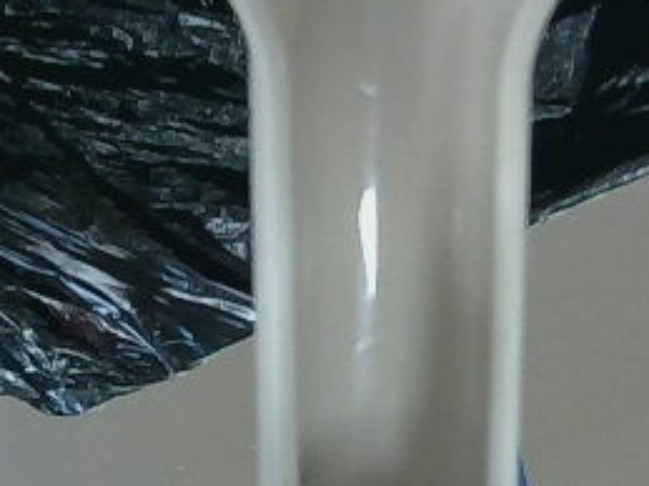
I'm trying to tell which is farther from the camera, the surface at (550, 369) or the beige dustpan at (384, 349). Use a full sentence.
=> Of the surface at (550, 369) and the beige dustpan at (384, 349), the more remote from the camera is the surface at (550, 369).
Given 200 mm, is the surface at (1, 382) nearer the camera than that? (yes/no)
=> no
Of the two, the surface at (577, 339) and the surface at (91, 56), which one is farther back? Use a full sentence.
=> Depth comparison of the surface at (577, 339) and the surface at (91, 56): the farther is the surface at (577, 339).
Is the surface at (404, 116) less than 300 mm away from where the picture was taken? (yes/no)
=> yes
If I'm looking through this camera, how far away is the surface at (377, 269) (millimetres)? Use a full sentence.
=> From the viewpoint of this photo, the surface at (377, 269) is 139 mm away.
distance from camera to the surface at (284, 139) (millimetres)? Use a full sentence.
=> The z-distance from the camera to the surface at (284, 139) is 138 mm.
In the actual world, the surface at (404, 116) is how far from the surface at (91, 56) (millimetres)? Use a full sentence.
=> The surface at (404, 116) and the surface at (91, 56) sit about 270 mm from each other.
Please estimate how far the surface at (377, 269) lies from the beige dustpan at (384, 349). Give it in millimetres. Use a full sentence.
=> The distance of the surface at (377, 269) from the beige dustpan at (384, 349) is about 10 mm.
